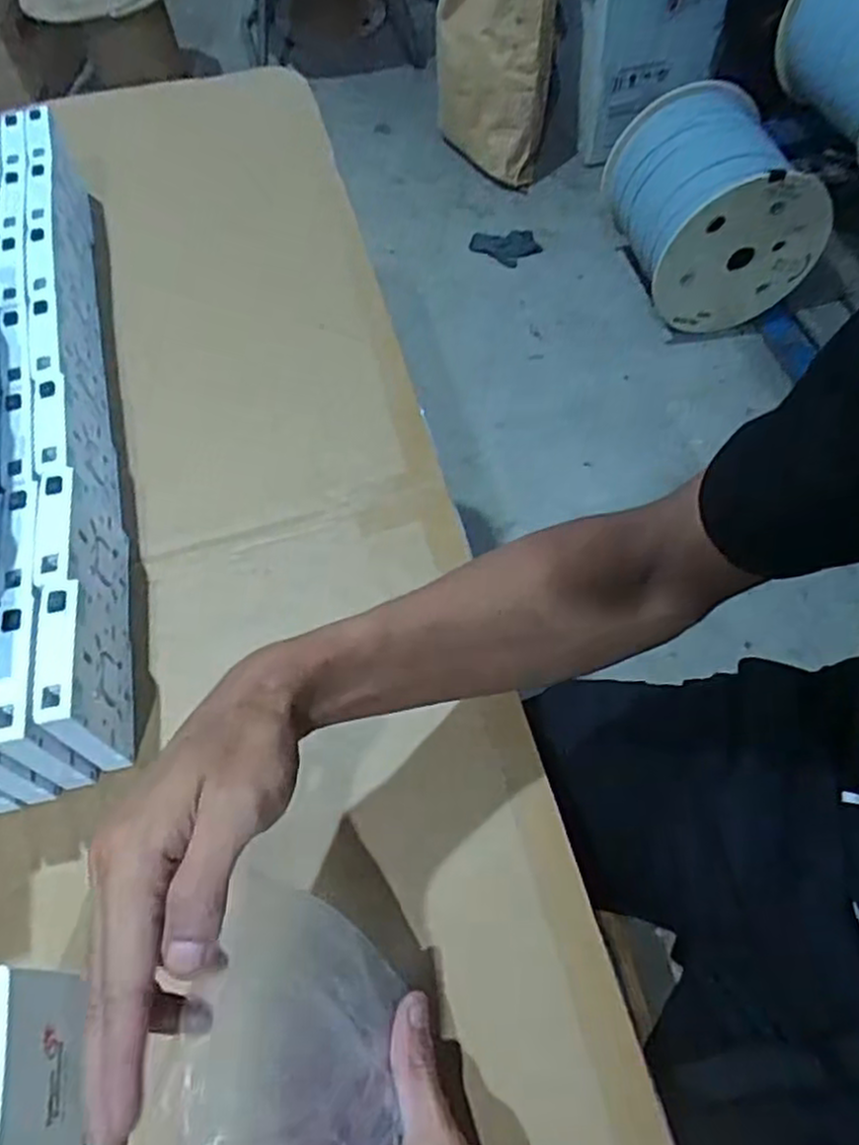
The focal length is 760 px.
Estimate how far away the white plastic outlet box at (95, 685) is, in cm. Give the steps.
Edge pixels: (77, 580), (82, 757)
True span ≈ 10.4 cm
Apparent span = √((82 - 77)² + (757 - 580)²) = 177 px
Depth = focal length · true span / apparent span = 760 · 10.4 / 177 = 44.7 cm
